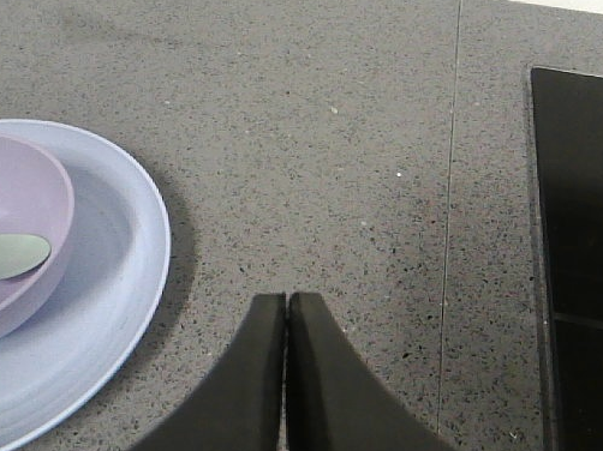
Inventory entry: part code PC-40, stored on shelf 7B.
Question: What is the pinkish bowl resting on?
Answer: A pale plate

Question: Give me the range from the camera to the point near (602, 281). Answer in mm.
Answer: 366 millimeters

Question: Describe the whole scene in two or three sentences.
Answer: A grey speckled counter fills most of the view, with a thin seam running across it. On the left, partly out of frame, a pale plate holds a pinkish bowl with a pale green rounded object inside. A black fixture lies along the right side, and the dark fingers of a gripper reach in from the bottom.

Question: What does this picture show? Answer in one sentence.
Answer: It shows a speckled grey countertop with dishes at the left, a black rectangular fixture at the right and dark gripper fingers at the bottom.

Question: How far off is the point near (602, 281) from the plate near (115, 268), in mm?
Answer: 287 millimeters

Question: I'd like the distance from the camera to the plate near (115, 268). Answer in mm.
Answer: 352 millimeters

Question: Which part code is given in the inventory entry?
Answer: PC-40

